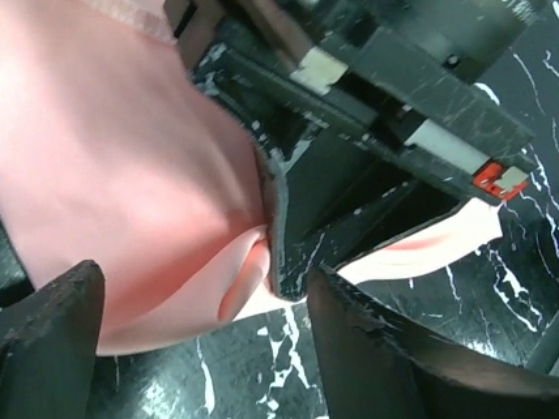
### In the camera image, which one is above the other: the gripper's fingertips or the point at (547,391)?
In the camera image, the gripper's fingertips are above the point at (547,391).

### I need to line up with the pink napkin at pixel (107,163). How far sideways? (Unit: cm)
For the pink napkin at pixel (107,163): 3.7 centimeters left.

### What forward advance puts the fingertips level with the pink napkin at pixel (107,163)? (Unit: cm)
4.8 centimeters forward.

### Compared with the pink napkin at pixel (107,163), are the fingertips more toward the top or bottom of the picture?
The fingertips are closer to the bottom edge than the pink napkin at pixel (107,163).

